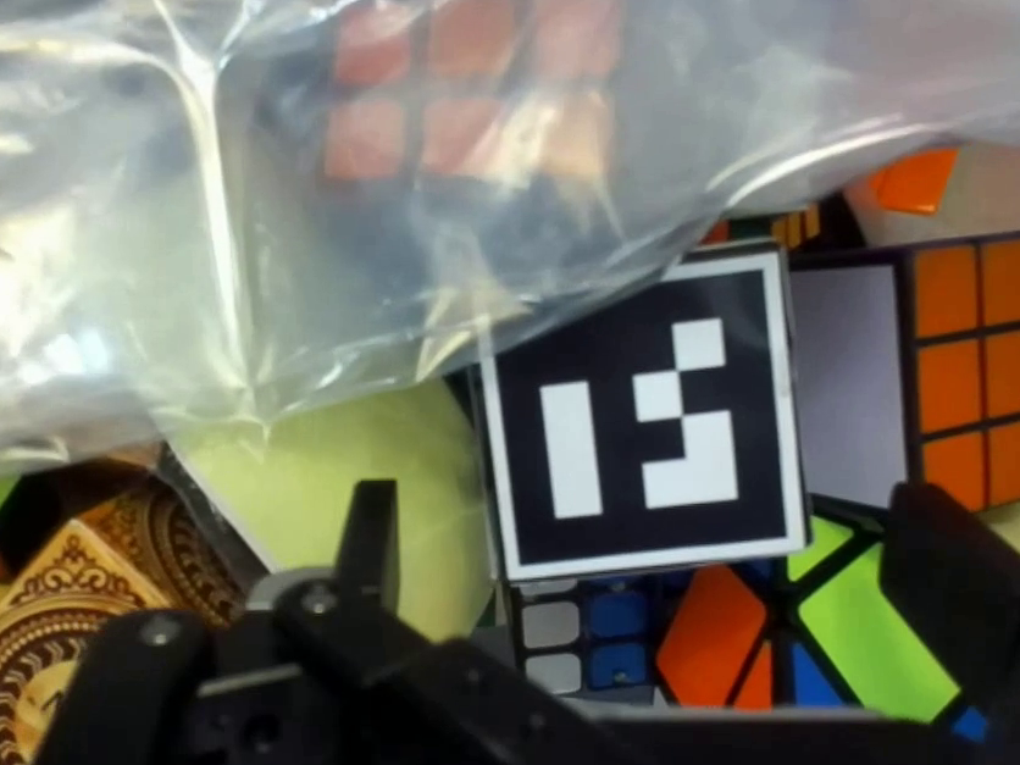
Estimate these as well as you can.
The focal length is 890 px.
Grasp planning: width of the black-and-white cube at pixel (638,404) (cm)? Looks like 5.5cm.
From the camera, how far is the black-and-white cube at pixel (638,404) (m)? About 0.160m.
